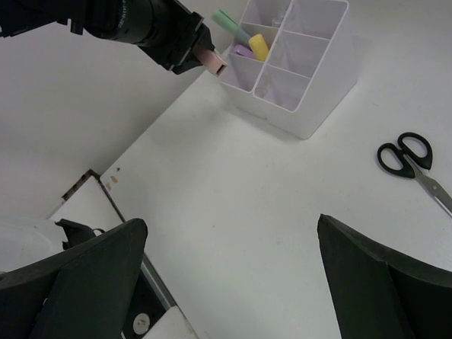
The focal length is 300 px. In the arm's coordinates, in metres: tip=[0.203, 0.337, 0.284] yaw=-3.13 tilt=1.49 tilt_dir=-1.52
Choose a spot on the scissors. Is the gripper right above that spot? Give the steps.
Scissors: at (409, 159)
Spot straight below the gripper: (332, 319)
Offset right in the picture ≈ 0.133 m
Offset up in the picture ≈ 0.178 m
Picture right, in the arm's axes = (cos(yaw), sin(yaw)) = (cos(-3.13), sin(-3.13)) = (-1.000, -0.012)
Picture up, in the arm's axes = (-sin(yaw), cos(yaw)) = (0.012, -1.000)
Move = offset right · picture right + offset up · picture up = 0.133 · (-1.000, -0.012) + 0.178 · (0.012, -1.000) = (-0.131, -0.180) m
New position = tip + move = (0.203, 0.337) + (-0.131, -0.180) = (0.072, 0.157) m
Distance to move = √((-0.131)² + (-0.180)²) = 0.223 m
Lined up (within 0.02 m)? 0.223 ≥ 0.02, so no
